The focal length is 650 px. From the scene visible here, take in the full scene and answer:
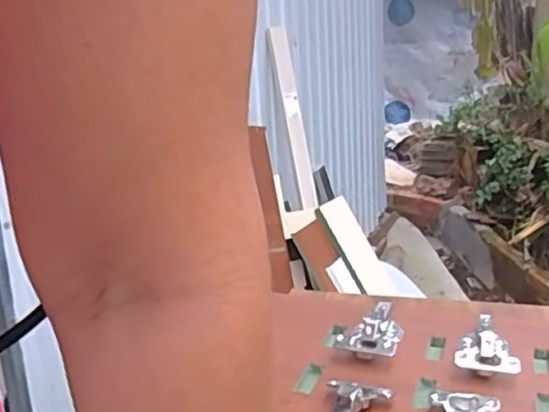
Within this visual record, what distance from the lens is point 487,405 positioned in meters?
0.531

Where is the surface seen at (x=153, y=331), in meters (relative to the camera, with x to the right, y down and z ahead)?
(-0.032, 0.035, 0.189)

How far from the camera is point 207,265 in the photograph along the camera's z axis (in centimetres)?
17.9

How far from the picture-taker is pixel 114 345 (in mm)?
197

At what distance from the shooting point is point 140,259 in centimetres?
18.3

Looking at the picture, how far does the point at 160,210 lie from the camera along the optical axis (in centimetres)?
17.6

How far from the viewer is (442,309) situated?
2.570 feet

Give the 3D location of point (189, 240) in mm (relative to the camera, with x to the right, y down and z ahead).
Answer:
(-21, 9, 177)

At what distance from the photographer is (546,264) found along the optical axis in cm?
256.9

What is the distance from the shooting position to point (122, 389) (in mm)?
199

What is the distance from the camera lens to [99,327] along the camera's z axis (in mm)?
198

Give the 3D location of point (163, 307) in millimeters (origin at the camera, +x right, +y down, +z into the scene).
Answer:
(-28, 28, 185)
